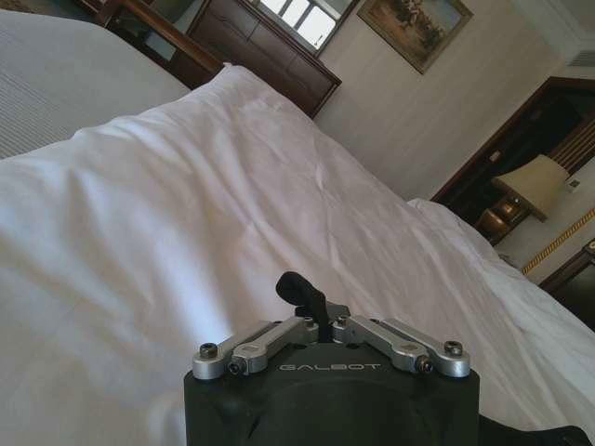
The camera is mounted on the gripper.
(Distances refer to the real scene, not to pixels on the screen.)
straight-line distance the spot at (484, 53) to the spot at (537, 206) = 169 centimetres
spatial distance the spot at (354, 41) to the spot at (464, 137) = 139 centimetres
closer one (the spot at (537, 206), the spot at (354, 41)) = the spot at (537, 206)
